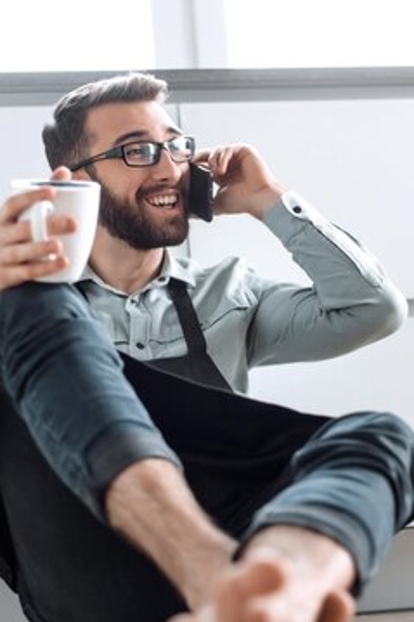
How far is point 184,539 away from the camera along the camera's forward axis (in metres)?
1.13

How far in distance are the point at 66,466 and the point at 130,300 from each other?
2.46ft

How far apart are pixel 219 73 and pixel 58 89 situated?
0.81 ft

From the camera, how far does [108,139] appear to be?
2017mm

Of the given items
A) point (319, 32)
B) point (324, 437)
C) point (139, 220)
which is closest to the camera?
point (324, 437)

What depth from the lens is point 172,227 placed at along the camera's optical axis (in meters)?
1.97

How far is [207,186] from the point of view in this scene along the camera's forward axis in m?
1.98

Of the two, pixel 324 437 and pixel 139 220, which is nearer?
pixel 324 437

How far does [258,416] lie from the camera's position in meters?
1.54

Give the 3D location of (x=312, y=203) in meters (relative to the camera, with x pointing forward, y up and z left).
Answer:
(2.28, 0.17, -0.16)

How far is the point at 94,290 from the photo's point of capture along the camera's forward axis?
6.46ft

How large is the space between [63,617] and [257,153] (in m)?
0.79

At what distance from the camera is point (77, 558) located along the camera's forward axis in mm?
1556

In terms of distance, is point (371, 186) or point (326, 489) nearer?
point (326, 489)

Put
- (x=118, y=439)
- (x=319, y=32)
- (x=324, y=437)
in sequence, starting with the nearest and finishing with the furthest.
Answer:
(x=118, y=439)
(x=324, y=437)
(x=319, y=32)

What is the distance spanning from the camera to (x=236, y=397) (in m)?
1.52

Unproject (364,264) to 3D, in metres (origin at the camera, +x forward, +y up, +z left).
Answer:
(1.92, 0.06, -0.20)

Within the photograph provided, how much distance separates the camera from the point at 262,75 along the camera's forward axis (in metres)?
2.30

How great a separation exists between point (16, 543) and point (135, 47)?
1687 millimetres

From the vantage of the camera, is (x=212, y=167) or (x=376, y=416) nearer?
(x=376, y=416)

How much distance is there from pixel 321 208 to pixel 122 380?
1.08m

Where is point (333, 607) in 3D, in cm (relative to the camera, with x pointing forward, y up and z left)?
(101, -20, -9)

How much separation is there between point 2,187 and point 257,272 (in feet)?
1.31
